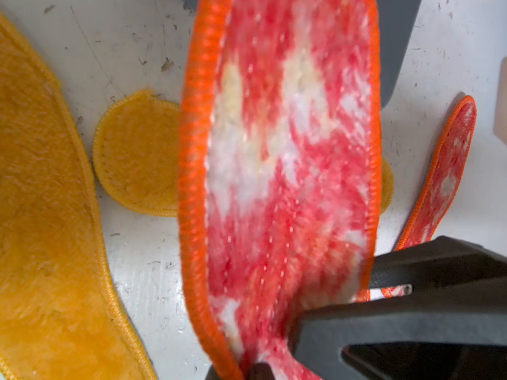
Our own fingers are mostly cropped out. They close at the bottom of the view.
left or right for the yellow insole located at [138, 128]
left

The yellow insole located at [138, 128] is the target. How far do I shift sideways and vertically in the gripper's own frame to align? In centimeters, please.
left 5.4, up 5.9

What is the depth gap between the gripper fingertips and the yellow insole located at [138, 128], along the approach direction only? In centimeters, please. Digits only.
9.3

